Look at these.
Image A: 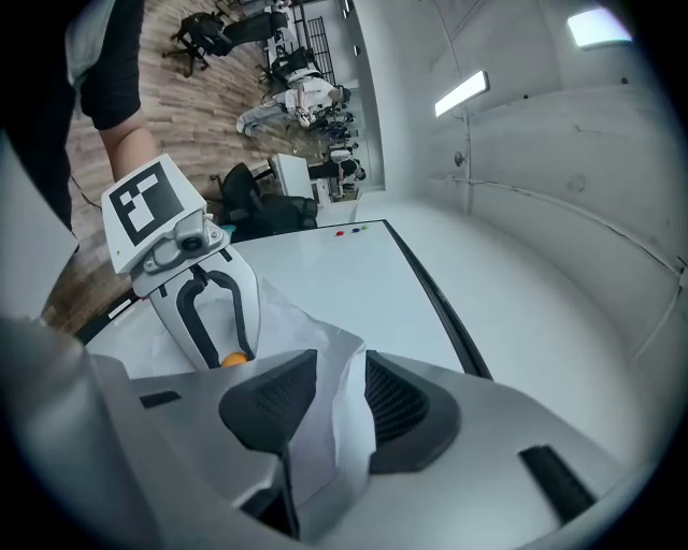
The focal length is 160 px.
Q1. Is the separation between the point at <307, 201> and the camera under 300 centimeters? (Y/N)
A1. Y

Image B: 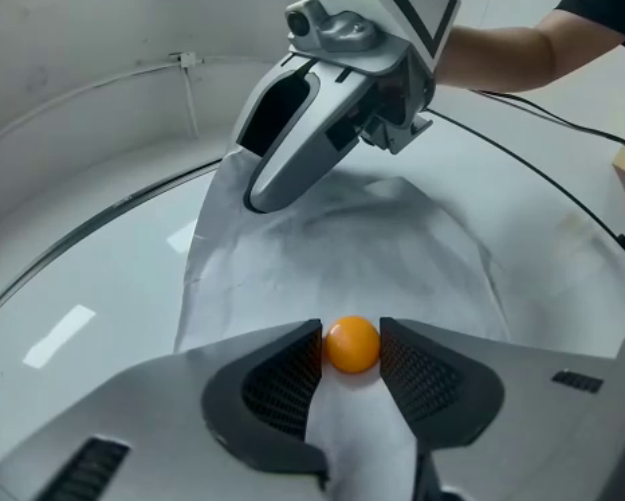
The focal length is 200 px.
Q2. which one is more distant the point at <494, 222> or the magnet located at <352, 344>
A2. point at <494, 222>

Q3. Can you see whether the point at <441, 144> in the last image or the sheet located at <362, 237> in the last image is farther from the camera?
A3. point at <441, 144> in the last image

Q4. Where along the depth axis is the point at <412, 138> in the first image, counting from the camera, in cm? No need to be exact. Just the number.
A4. 284

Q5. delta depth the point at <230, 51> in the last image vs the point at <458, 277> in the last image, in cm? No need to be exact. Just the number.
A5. 85

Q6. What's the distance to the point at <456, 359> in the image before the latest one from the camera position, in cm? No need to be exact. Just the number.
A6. 11

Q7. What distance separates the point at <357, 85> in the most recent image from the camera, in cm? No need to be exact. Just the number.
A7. 8

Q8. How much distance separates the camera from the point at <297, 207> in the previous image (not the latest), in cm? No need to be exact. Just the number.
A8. 162

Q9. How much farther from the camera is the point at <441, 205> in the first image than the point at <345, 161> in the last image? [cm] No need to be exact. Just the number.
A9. 231

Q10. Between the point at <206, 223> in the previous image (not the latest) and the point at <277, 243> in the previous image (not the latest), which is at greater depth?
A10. point at <277, 243> in the previous image (not the latest)

